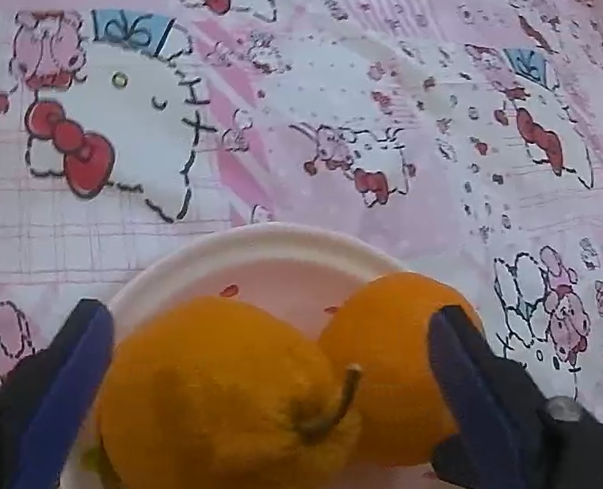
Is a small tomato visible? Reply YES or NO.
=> NO
